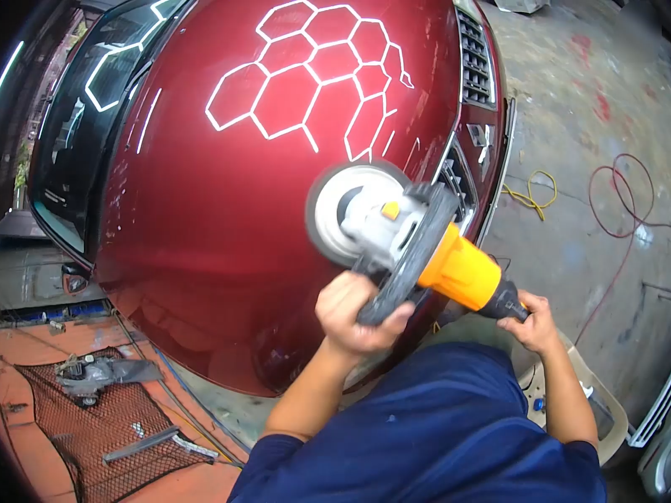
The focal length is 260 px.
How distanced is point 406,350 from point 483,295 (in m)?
0.317

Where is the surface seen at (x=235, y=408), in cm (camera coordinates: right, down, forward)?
(-63.2, 95.2, 129.2)

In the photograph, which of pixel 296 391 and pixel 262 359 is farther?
pixel 262 359

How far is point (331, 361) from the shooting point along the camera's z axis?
319mm

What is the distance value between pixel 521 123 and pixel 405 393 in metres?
1.574

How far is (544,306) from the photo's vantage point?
31.4cm

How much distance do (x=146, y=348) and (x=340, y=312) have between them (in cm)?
211.1

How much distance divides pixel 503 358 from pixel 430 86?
0.630 meters

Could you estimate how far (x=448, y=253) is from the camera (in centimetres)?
28.0

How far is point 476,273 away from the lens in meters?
0.298

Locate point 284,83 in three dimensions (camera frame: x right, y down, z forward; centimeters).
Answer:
(-19.8, -61.6, 79.0)

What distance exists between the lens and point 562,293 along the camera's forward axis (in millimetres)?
950

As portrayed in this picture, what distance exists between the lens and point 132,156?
1.227 m

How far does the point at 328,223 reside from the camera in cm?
37.4

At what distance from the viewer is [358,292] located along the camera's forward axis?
0.259 meters

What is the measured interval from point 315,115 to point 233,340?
0.802 m

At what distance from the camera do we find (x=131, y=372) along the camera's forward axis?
3.765 feet

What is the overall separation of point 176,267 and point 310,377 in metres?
0.949

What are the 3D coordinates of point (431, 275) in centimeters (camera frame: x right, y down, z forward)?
(11.1, 2.8, 28.4)
